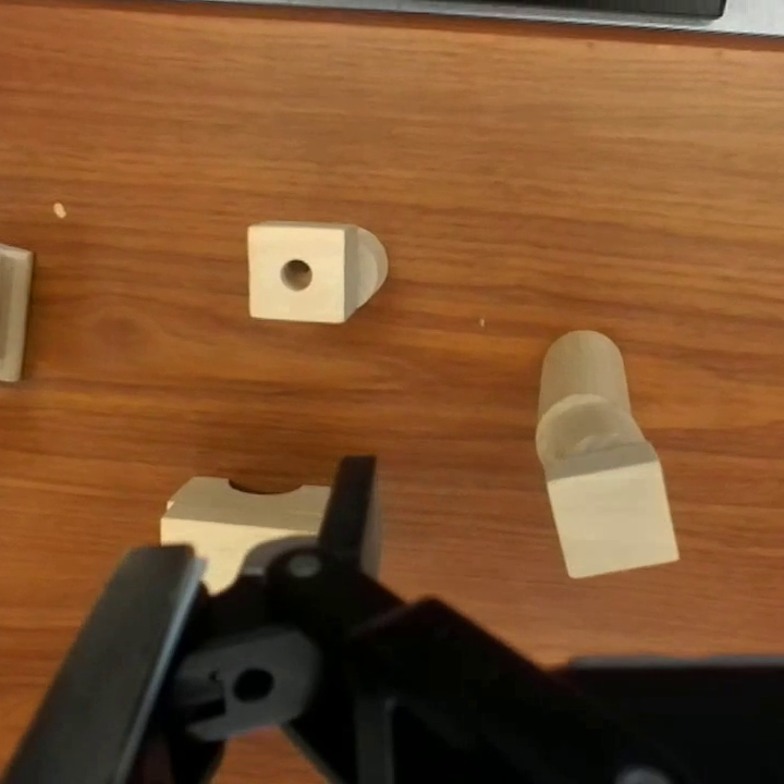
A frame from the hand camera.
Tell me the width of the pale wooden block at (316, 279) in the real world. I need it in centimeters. Best guess: 3.1 centimeters.
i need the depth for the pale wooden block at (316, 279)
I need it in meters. Roughly 0.251 meters from the viewpoint.
